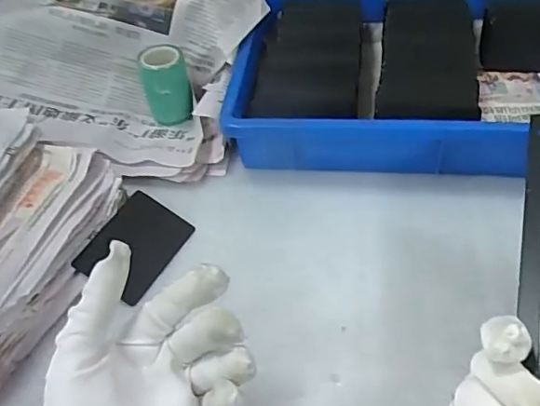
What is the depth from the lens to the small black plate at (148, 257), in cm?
40.6
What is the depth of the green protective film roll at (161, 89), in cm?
50.2
